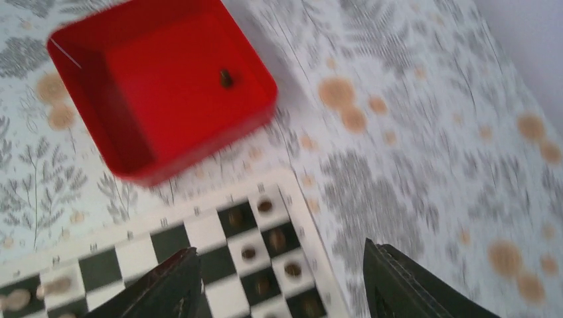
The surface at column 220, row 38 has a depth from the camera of 14.5 in.
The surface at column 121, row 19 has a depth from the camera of 12.7 in.
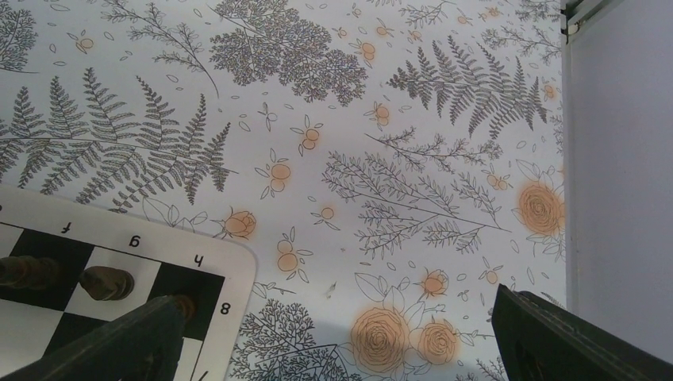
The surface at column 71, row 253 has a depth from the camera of 7.5 in.
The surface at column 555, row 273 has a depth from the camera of 10.5 in.
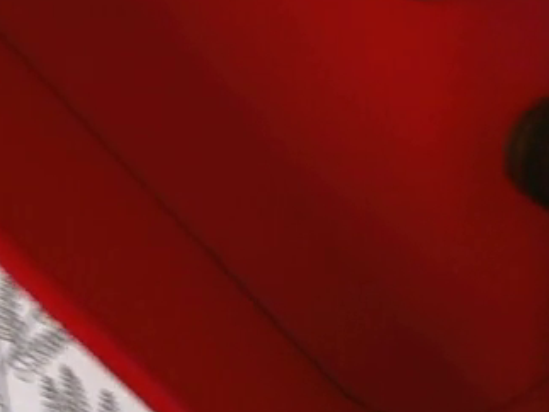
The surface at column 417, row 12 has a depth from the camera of 4.3 in.
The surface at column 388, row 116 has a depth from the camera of 4.5 in.
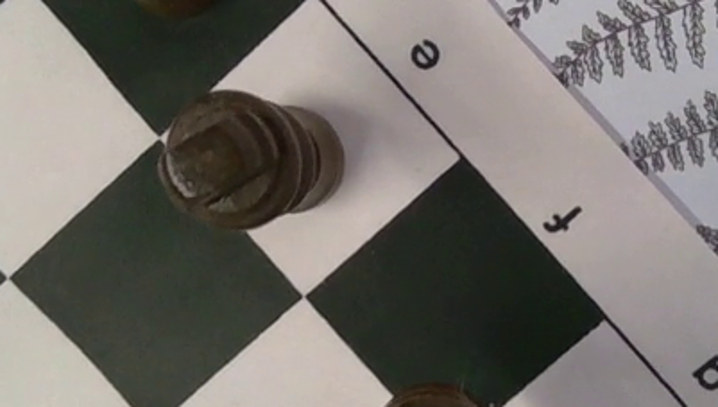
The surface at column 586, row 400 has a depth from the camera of 5.1 in.
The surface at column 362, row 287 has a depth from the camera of 5.3 in.
